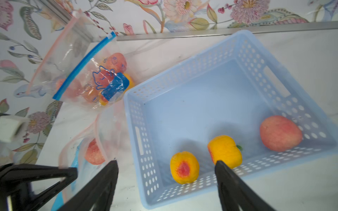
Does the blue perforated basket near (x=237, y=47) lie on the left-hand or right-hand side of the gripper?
Right

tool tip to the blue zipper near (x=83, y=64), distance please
36.4 cm

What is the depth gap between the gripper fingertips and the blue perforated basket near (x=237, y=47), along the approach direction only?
25.4 cm

